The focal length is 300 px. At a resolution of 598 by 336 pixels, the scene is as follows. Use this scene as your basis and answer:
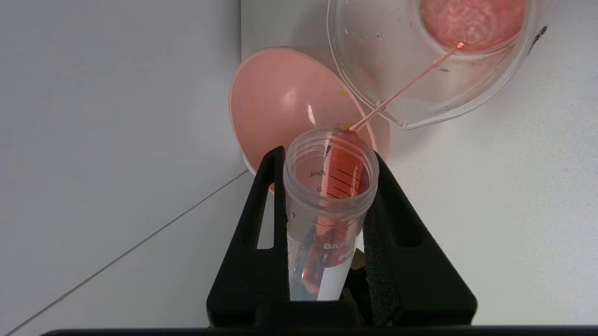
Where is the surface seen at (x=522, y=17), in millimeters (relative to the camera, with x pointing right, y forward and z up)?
(132, 175, 87)

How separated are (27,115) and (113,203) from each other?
120 mm

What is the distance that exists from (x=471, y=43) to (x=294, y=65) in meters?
0.129

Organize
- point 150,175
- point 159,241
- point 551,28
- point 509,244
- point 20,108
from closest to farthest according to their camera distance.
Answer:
point 551,28, point 20,108, point 509,244, point 150,175, point 159,241

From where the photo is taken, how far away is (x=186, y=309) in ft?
1.744

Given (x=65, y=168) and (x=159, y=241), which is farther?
(x=159, y=241)

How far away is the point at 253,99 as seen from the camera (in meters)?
0.282

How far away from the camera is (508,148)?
21.9cm

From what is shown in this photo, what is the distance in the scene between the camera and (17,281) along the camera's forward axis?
262mm

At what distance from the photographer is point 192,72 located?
30.1 cm

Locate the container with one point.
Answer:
(418, 67)

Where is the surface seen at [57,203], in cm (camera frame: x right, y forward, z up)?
(-20.5, 25.6, -3.2)

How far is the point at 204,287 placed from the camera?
21.65 inches

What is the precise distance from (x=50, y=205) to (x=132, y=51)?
0.147 m

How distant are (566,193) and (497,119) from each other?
7.0 cm

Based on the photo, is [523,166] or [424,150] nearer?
[523,166]

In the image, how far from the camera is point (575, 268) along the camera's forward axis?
23.1 centimetres

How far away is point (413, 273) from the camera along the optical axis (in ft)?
0.229
